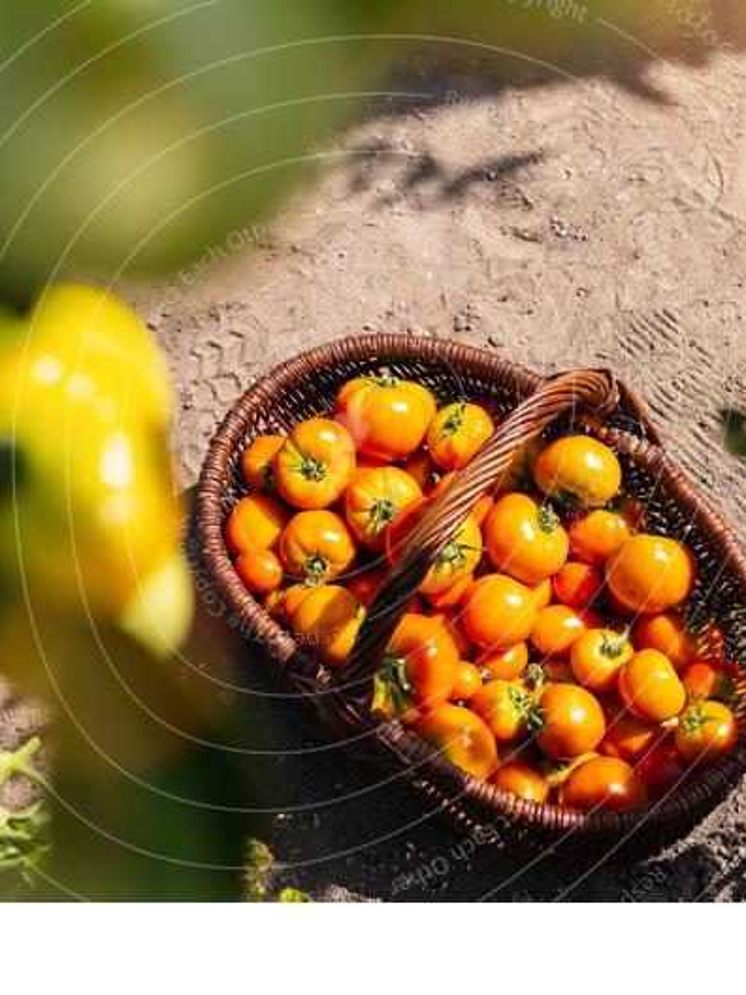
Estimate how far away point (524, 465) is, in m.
0.984
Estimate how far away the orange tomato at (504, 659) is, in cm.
93.8
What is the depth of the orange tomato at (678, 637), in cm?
95.2
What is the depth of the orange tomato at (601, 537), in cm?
96.1
